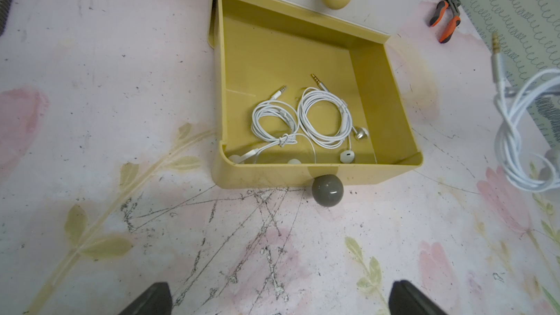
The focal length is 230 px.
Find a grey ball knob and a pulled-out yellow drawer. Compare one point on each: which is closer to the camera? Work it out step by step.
Grey ball knob: at (327, 184), depth ≈ 20.6 cm
Pulled-out yellow drawer: at (272, 47), depth ≈ 28.7 cm
Depths: 20.6 < 28.7
Closer: grey ball knob
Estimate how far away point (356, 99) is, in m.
0.313
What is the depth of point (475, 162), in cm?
36.6
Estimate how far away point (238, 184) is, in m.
0.204
